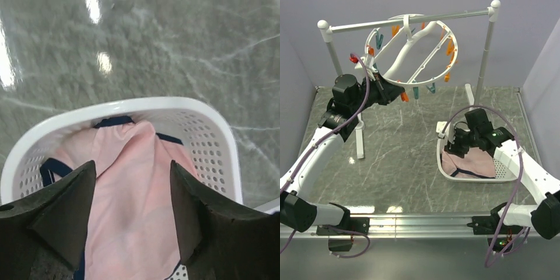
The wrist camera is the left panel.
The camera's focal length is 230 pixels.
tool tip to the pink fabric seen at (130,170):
131 mm
